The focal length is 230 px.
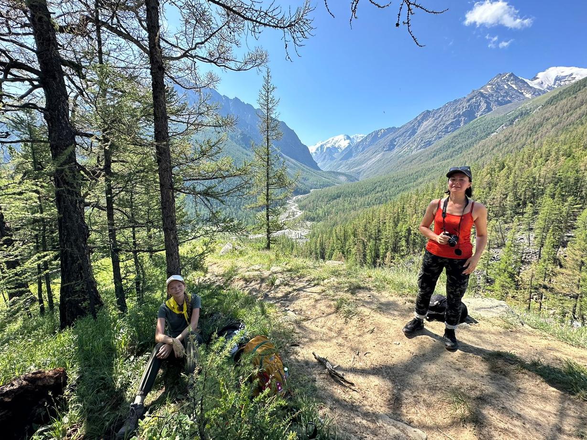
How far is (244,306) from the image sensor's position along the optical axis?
5.49m

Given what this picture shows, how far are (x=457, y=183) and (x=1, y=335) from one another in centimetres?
847

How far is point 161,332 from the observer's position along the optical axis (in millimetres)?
3343

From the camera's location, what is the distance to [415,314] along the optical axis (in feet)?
13.1

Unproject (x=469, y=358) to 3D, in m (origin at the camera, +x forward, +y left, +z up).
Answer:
(3.37, -2.59, -2.04)

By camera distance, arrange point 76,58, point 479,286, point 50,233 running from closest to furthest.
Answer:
point 76,58 → point 50,233 → point 479,286

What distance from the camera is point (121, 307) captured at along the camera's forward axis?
20.3 feet

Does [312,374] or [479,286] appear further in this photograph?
[479,286]

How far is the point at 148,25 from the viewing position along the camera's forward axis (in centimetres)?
378

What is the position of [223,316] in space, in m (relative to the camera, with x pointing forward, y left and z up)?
(4.57, 1.40, -1.94)

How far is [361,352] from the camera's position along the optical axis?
387 cm

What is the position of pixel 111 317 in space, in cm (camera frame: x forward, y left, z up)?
(465, 372, -199)

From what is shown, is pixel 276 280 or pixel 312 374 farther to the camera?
pixel 276 280

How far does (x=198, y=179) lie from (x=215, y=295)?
3.03m

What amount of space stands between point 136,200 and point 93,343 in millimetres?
4898

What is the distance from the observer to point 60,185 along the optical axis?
5.22 m

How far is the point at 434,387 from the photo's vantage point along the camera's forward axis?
295 centimetres

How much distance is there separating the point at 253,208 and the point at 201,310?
29.5 feet

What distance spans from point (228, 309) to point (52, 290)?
11.4 m

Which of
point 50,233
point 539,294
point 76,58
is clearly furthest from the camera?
point 539,294

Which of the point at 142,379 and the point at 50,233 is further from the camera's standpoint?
the point at 50,233

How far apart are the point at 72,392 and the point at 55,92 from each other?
19.5ft

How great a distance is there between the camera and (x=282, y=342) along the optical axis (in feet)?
13.5
